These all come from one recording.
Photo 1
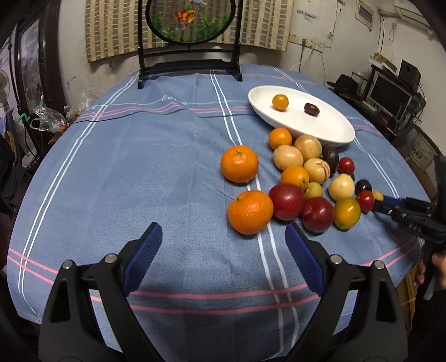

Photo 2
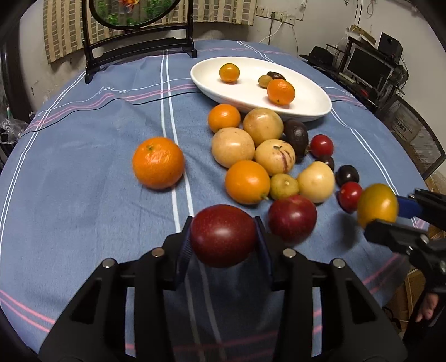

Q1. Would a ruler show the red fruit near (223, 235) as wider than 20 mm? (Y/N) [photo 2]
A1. Y

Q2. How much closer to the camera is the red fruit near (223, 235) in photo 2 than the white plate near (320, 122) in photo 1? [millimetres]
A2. 256

